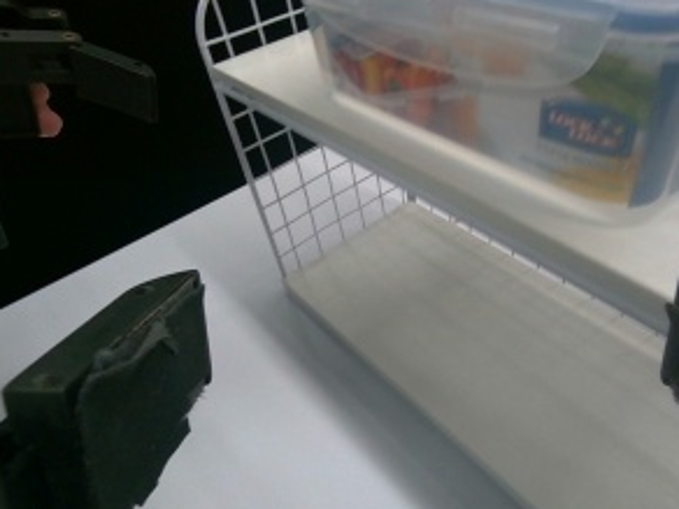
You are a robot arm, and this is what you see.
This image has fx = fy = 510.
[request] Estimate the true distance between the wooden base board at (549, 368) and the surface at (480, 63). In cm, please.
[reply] 23.8
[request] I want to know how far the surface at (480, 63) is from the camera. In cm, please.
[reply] 16.0
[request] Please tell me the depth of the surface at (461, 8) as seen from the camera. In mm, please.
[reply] 154
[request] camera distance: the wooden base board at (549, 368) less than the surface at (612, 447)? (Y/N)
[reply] N
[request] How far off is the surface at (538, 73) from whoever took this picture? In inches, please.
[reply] 5.6
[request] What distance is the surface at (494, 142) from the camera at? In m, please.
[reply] 0.177
